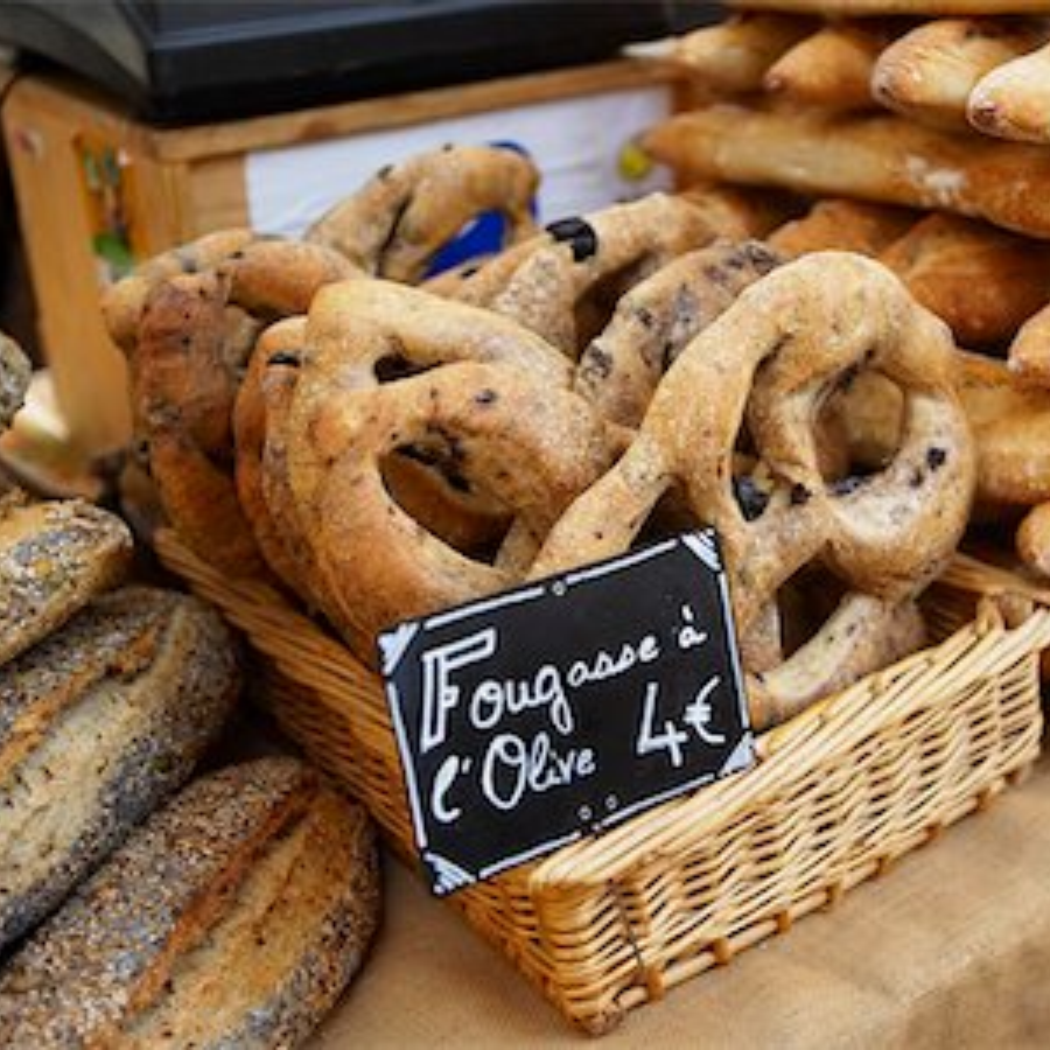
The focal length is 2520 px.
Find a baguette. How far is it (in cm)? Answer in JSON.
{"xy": [1023, 183], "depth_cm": 133.9}
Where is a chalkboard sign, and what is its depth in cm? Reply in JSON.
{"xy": [565, 705], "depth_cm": 112.1}
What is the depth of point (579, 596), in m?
1.117
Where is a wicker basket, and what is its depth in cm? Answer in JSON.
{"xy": [705, 834], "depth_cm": 115.4}
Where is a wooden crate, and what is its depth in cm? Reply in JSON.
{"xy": [190, 194], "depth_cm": 160.4}
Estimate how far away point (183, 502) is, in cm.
132.8
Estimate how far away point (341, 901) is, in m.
1.206
